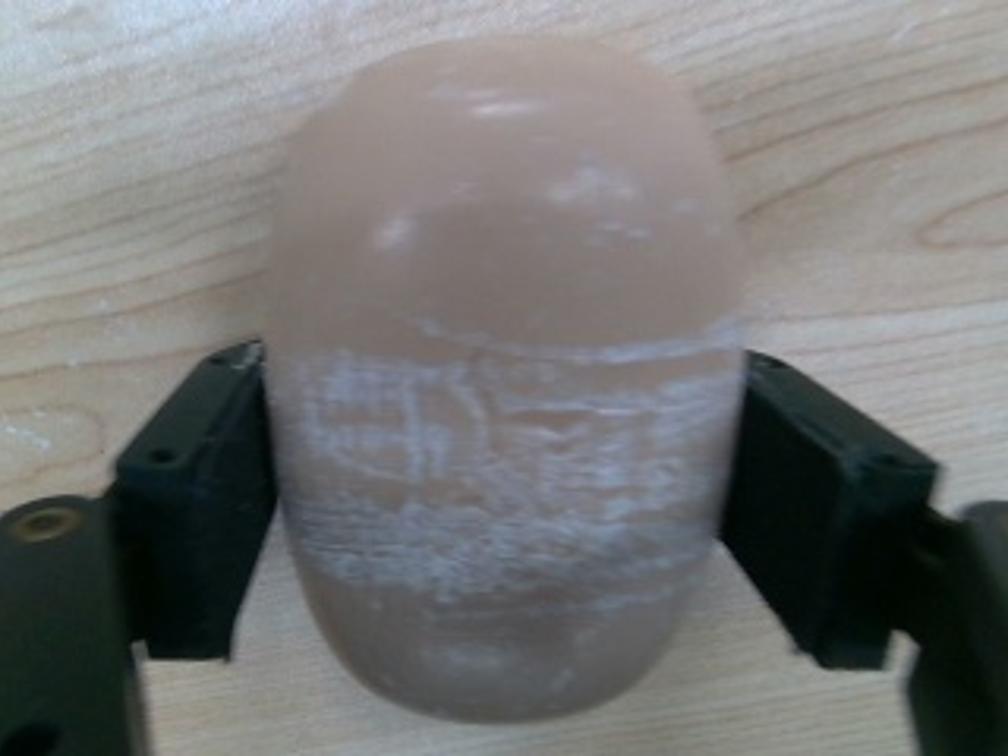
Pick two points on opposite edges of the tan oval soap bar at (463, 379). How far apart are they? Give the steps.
True span ~ 5.0 cm
Endpoints: (266, 379), (741, 379)
Span in pixels = 741 - 266 = 475 px
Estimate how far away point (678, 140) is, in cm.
6.7
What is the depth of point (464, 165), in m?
0.061
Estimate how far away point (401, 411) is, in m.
0.065
